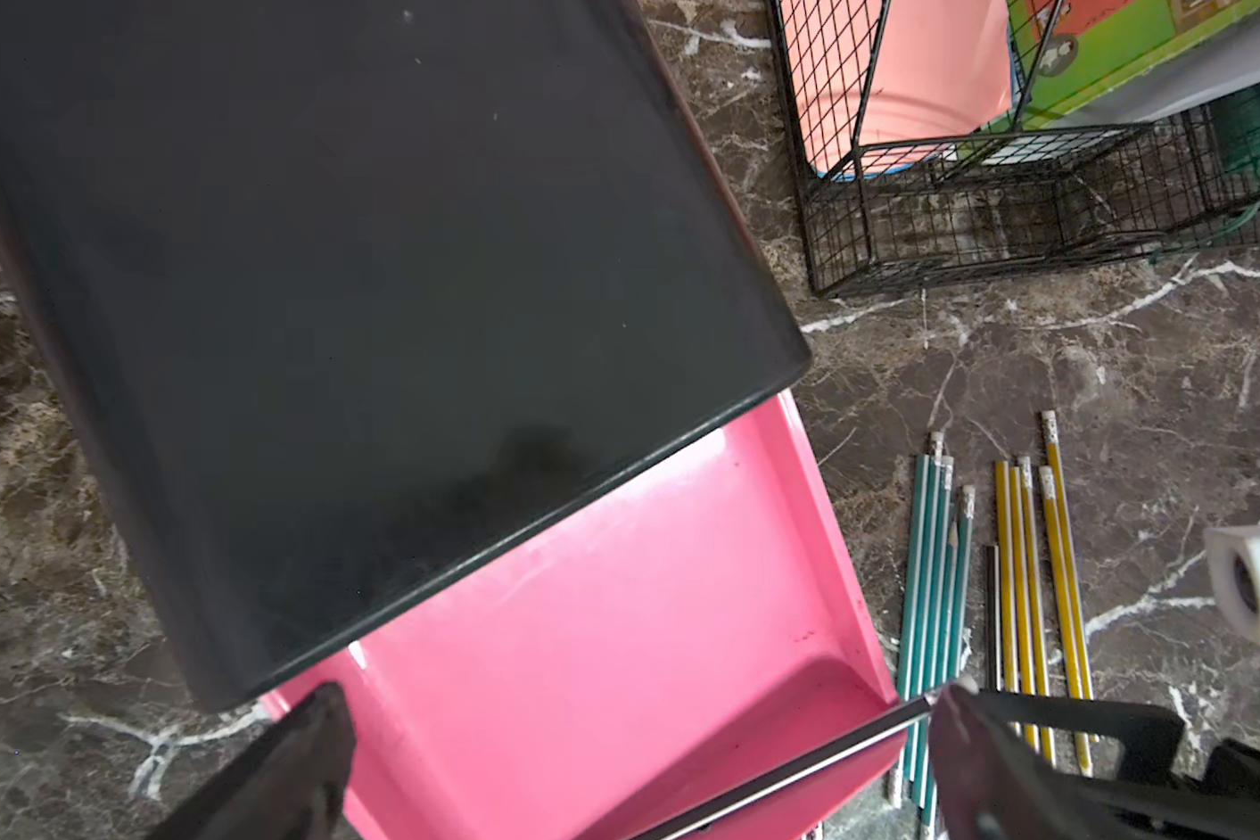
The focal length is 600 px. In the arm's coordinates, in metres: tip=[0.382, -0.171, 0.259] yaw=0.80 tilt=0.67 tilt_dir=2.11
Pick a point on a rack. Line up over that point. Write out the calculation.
Rack: pixel (1017, 197)
Where the gripper would land: (569, 591)
Gap right in the image ≈ 0.310 m
Gap up in the image ≈ 0.218 m
Image right, in the arm's axes = (cos(yaw), sin(yaw)) = (cos(0.80), sin(0.80)) = (0.697, 0.717)
Image up, in the arm's axes = (-sin(yaw), cos(yaw)) = (-0.717, 0.697)
Move = gap right × image right + gap up × image up = 0.310 × (0.697, 0.717) + 0.218 × (-0.717, 0.697) = (0.060, 0.374) m
Goal = tip + move = (0.382, -0.171) + (0.060, 0.374) = (0.442, 0.203) m
Length of the move = √(0.060² + 0.374²) = 0.379 m
Lined up before the move (within 0.02 m)? 0.379 ≥ 0.02, so no
